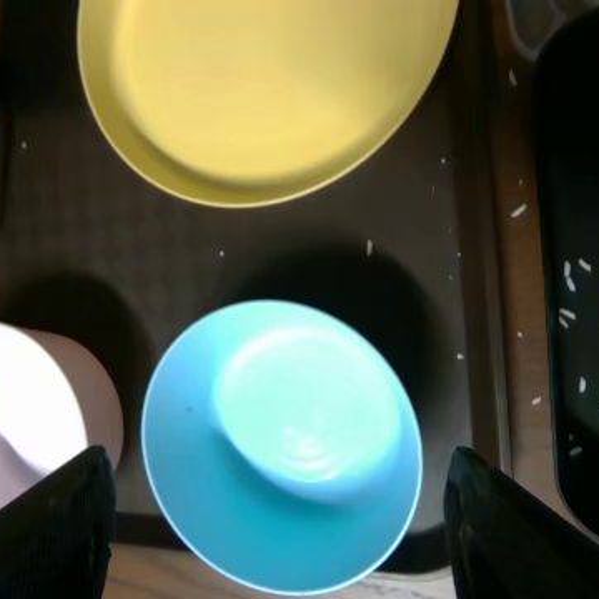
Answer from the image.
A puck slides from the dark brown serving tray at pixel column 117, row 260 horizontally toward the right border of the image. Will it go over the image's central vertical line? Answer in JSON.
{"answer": "yes"}
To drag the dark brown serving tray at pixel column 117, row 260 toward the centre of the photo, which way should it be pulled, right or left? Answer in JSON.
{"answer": "right"}
